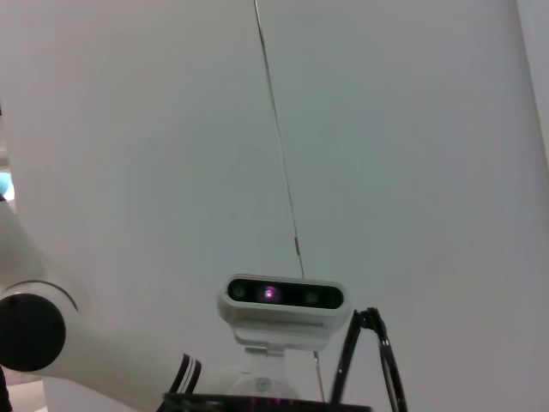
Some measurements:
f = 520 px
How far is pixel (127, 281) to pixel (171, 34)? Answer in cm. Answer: Approx. 34.5 cm
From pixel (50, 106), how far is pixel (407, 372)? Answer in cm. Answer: Approx. 61.2 cm
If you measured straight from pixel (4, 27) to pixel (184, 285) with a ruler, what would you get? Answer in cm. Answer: Approx. 44.8 cm
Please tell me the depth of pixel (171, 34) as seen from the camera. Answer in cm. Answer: Approx. 72.1 cm
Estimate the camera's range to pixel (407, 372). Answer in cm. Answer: Approx. 69.3 cm
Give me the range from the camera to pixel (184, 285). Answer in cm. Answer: Approx. 71.5 cm
